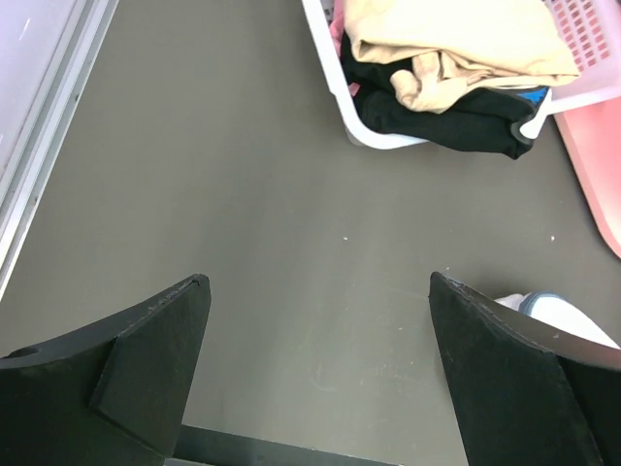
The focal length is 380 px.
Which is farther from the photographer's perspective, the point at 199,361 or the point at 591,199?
the point at 591,199

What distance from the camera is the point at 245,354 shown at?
1.293 ft

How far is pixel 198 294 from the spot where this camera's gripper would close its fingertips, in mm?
45

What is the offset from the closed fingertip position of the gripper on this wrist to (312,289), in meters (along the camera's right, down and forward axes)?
(-0.004, 0.042, 0.267)

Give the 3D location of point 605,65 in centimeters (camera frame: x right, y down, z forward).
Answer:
(32.3, -18.7, 41.7)

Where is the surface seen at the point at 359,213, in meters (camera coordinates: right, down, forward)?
(0.051, -0.024, 0.438)

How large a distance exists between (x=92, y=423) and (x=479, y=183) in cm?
48.1

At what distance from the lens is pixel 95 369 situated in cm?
7.5

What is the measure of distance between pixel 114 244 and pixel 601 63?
22.24 inches

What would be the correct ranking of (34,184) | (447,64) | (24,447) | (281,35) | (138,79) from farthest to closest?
(281,35)
(138,79)
(34,184)
(447,64)
(24,447)

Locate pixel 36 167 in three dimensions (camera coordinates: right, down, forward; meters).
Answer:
(-0.284, -0.067, 0.382)

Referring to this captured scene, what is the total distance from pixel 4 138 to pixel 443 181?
18.79 inches

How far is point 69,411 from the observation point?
0.220 ft

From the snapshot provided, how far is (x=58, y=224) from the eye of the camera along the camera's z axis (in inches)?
14.93

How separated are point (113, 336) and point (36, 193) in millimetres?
382

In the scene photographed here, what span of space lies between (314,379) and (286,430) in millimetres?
59

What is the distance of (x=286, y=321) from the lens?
406 millimetres

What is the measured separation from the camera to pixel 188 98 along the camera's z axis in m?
0.420

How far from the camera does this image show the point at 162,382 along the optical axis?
0.105 m

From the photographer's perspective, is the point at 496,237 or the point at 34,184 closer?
the point at 34,184

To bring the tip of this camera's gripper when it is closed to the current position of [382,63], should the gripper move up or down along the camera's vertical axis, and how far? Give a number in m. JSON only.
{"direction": "up", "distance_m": 0.178}

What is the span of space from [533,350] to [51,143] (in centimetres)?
46.0

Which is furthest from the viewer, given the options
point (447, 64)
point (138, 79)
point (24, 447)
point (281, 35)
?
point (281, 35)

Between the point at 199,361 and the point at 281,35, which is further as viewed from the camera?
the point at 281,35

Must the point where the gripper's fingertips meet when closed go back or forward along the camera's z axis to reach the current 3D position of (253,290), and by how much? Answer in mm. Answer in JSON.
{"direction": "forward", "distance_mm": 255}

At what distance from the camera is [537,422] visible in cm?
7.5

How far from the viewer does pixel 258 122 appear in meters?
0.431
